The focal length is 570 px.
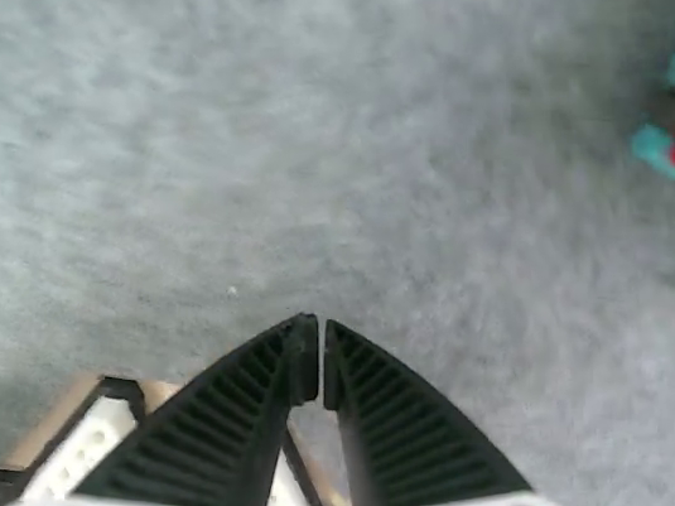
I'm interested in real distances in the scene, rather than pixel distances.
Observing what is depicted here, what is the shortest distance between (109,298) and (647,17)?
211mm

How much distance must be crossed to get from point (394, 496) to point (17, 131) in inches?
6.87

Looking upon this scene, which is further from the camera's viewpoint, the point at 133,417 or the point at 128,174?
the point at 133,417

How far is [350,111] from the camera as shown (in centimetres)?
19.2

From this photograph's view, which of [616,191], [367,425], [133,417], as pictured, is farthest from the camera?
[133,417]

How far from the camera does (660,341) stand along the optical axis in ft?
0.74

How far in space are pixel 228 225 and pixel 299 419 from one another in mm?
85

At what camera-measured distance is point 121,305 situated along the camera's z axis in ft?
0.70

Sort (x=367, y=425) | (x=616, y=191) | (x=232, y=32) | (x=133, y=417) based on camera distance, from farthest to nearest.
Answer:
(x=133, y=417) → (x=616, y=191) → (x=232, y=32) → (x=367, y=425)

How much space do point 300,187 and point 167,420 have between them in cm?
11.7

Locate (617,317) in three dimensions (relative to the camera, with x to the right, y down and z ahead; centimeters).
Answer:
(11.0, 2.5, 22.1)

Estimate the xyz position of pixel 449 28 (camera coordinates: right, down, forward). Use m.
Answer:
(0.037, -0.073, 0.183)

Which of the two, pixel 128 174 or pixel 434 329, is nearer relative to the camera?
pixel 128 174

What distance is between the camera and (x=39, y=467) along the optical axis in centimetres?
23.2

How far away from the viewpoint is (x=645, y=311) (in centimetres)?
22.0

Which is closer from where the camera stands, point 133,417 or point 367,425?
point 367,425

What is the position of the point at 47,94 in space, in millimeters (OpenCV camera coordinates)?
(-94, -52, 188)

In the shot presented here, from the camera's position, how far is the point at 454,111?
19.3 cm

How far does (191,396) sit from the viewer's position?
4.05 inches

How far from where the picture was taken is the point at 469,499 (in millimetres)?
81

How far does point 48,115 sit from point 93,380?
0.10 metres

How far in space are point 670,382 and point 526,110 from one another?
0.13m

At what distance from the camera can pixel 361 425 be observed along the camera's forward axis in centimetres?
9.9
